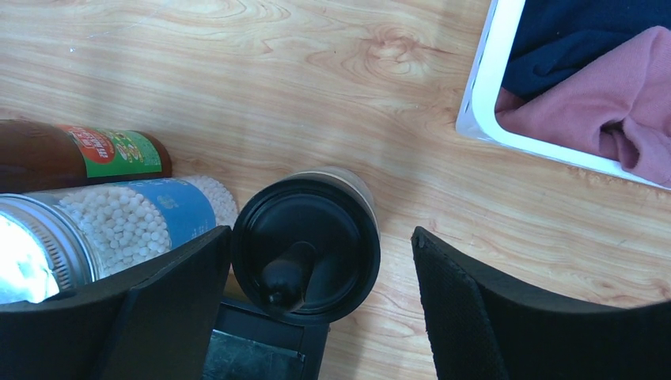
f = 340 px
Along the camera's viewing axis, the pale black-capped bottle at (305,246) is 13.2 centimeters out.
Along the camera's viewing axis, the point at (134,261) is 14.1 centimeters out.
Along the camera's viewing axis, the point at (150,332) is 8.6 centimeters out.
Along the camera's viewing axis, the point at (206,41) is 24.1 centimeters out.
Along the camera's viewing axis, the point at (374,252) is 13.0 centimeters out.
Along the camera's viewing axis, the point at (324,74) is 23.6 centimeters out.
